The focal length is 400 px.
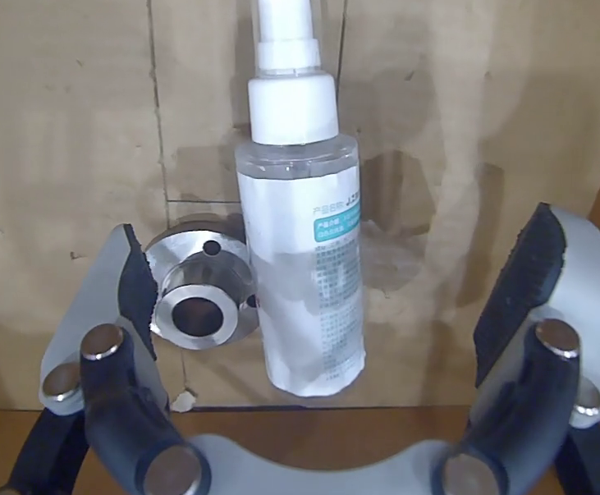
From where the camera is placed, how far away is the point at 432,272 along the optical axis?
167mm

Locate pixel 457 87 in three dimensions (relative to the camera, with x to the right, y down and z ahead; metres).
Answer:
(0.054, -0.056, 0.131)

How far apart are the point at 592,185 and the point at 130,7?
0.598ft

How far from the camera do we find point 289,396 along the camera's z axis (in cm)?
19.8

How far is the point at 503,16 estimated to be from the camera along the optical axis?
0.12 metres

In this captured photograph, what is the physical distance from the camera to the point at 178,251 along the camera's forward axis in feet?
0.49

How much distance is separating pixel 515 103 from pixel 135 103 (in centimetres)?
13.4

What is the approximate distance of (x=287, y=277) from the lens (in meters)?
0.12

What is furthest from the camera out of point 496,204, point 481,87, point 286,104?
point 496,204

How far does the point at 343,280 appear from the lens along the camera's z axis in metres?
0.13

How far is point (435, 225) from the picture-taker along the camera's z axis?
156 millimetres

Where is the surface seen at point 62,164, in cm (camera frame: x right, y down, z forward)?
(-8.5, -2.9, 14.2)

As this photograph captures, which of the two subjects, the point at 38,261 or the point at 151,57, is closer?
the point at 151,57

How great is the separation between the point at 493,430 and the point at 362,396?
0.14 meters

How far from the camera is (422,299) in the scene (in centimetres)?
17.3

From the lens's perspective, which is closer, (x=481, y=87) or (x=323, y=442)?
(x=481, y=87)

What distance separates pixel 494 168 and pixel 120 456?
0.14m

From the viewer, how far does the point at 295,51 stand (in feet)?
0.34

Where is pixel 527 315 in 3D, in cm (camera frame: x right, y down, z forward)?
(4.8, 1.5, 8.3)

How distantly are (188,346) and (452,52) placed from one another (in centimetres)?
14.6

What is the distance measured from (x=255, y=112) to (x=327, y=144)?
2.3cm

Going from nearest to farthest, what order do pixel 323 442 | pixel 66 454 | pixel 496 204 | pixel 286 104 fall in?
pixel 66 454 → pixel 286 104 → pixel 496 204 → pixel 323 442
